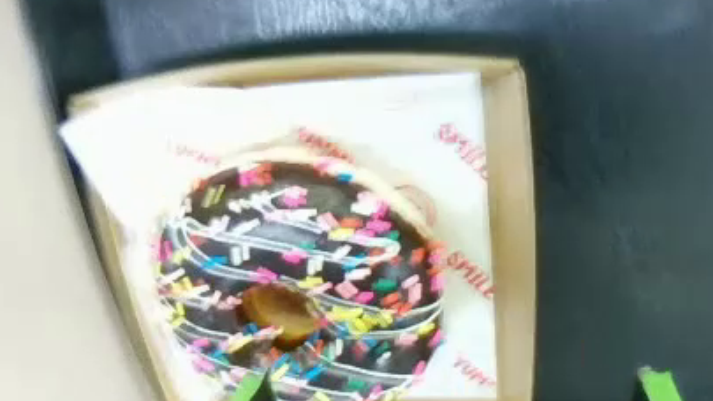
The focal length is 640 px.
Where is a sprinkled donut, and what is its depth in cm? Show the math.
Location: (301, 277)
Opposite edges: (179, 209), (428, 359)
Apparent size = √((428 - 179)² + (359 - 209)²) = 291 px
True size ≈ 8.8 cm
Distance from the camera = focal length × true size / apparent size = 640 × 8.8 / 291 = 19.4 cm
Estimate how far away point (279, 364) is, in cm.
19.4
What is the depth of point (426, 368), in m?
0.200
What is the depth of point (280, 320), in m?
0.186
